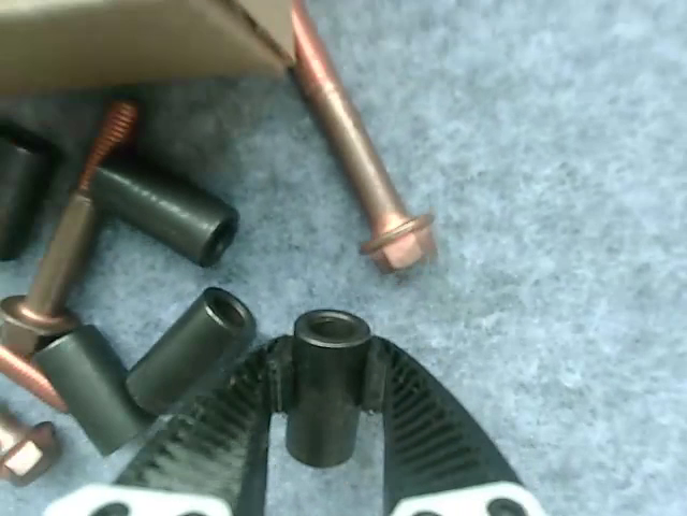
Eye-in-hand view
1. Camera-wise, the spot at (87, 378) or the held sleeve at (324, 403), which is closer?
held sleeve at (324, 403)
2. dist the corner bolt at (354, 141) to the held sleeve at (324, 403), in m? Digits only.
0.063
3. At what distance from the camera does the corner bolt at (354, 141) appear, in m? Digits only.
0.120
